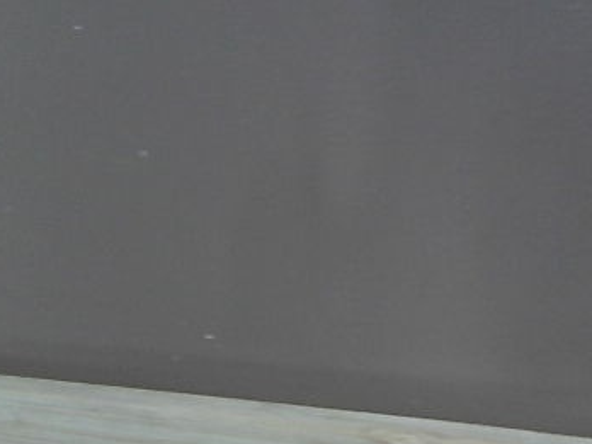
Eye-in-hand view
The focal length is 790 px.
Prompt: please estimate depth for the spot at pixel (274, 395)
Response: 10.3 inches

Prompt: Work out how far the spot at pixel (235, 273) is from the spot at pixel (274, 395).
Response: 1.7 inches

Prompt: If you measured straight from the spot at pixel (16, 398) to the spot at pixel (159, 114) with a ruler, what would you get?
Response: 4.3 inches

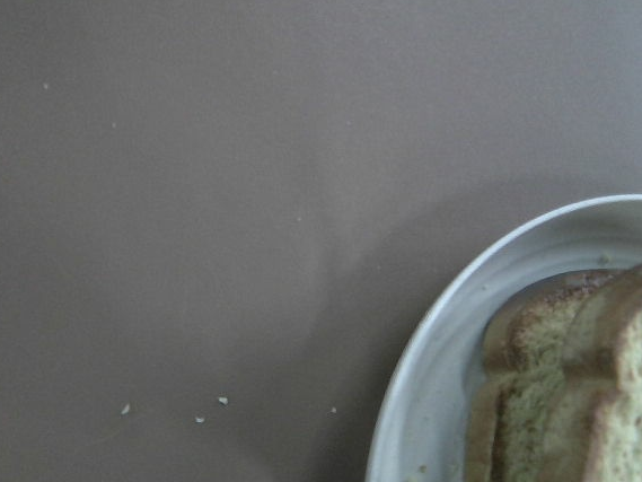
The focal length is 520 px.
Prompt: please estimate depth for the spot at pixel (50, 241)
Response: 5.9 inches

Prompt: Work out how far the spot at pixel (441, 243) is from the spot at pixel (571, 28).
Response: 3.8 inches

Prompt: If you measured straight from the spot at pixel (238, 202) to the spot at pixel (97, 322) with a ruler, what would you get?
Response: 2.1 inches

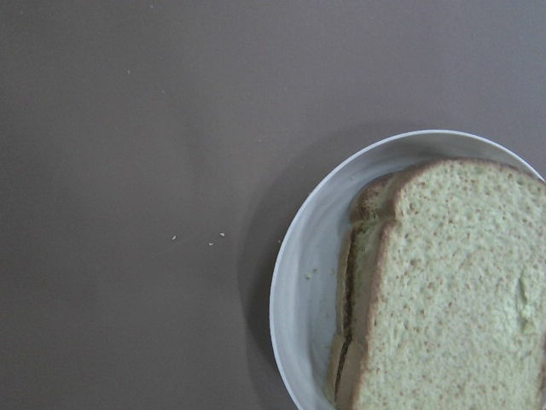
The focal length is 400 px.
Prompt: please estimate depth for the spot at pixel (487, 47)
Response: 10.5 inches

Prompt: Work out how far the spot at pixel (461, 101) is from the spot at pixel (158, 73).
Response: 7.7 inches

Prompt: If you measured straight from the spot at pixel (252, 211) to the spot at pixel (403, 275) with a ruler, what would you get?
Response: 3.7 inches

